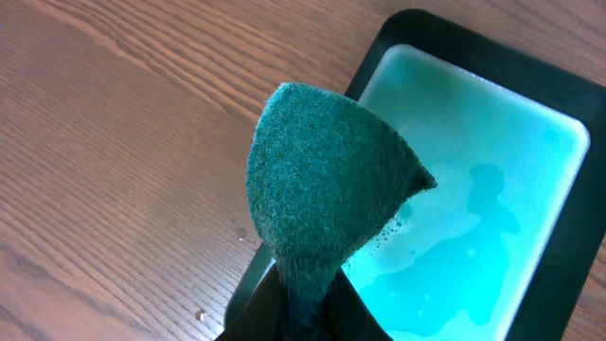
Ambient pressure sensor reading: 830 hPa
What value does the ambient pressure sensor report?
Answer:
830 hPa
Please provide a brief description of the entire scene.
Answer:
A brown wood-grain surface fills the background, with a black-rimmed, tray-like object with a bright turquoise interior on the right. In the centre, a dark teal, soft-looking item appears above the black gripper at the bottom edge and partly covers the tray-like object.
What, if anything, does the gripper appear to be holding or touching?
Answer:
The gripper appears to be holding a dark teal, soft-looking item.
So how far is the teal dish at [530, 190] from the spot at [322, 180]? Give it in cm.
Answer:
about 22.9 centimetres
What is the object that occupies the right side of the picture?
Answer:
A black-rimmed, tray-like object with a turquoise interior
